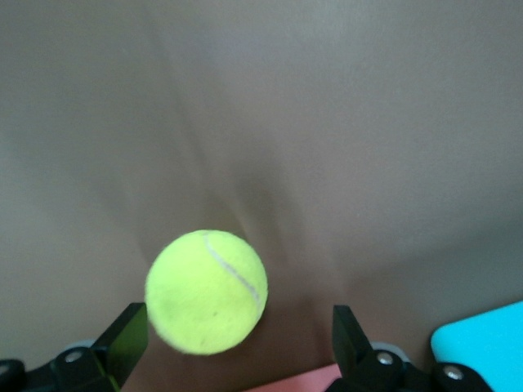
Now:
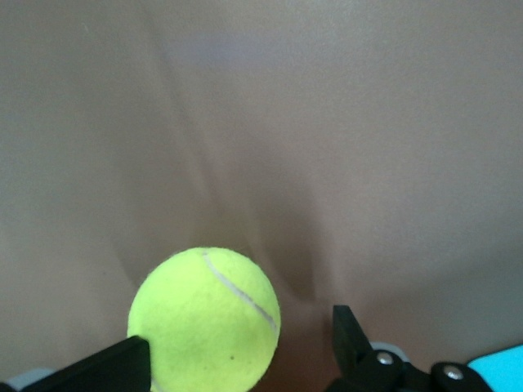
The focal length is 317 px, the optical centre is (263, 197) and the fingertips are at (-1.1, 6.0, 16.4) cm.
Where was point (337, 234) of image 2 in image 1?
[323, 220]
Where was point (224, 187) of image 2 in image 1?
[224, 177]
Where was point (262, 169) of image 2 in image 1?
[256, 162]
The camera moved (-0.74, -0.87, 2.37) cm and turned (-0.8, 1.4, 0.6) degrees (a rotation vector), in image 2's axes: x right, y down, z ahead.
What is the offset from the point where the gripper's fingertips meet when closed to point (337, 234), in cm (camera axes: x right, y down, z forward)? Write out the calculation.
In image 1: (323, 220)
Lens distortion: small
Without the rotation = (323, 220) rotated by (0.8, -1.4, -0.6) degrees = (315, 215)
Disparity in x = 315 − 337 = -22 px
Pixels from centre = 315 − 263 = 52 px
Depth = (focal length × move right − pixels from centre × move ahead) / disparity = (317 × (-0.74) − 52 × 2.37) / (-22) = (-234.58 − 123.24) / (-22) = -357.82 / (-22) = 16.3 cm
Right of the camera = (x − centre x) × depth / focal length = (337 − 263) × 16.3 / 317 = 3.8 cm
Down from the camera = (y − centre y) × depth / focal length = (234 − 197) × 16.3 / 317 = 1.9 cm
From the fingertips = (right, down, depth) − fingertips = (3.8, 1.9, 16.3) − (-1.1, 6.0, 16.4) = (4.9, -4.1, -0.1) cm
If I closed now, would that point be between the fingertips? no
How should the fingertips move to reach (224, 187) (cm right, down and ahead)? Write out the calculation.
In image 1: (224, 177)
Lens distortion: small
Without the rotation = (224, 177) rotated by (0.8, -1.4, -0.6) degrees = (216, 173)
Disparity in y = 173 − 187 = -14 px
Pixels from centre = 173 − 197 = -24 px
Depth = (focal length × move down − pixels from centre × move ahead) / disparity = (317 × (-0.87) − (-24) × 2.37) / (-14) = (-275.79 − (-56.88)) / (-14) = -218.91 / (-14) = 15.6 cm
Right of the camera = (x − centre x) × depth / focal length = (224 − 263) × 15.6 / 317 = -1.9 cm
Down from the camera = (y − centre y) × depth / focal length = (187 − 197) × 15.6 / 317 = -0.5 cm
From the fingertips = (right, down, depth) − fingertips = (-1.9, -0.5, 15.6) − (-1.1, 6.0, 16.4) = (-0.8, -6.5, -0.8) cm
If I closed now, would that point be between the fingertips? no
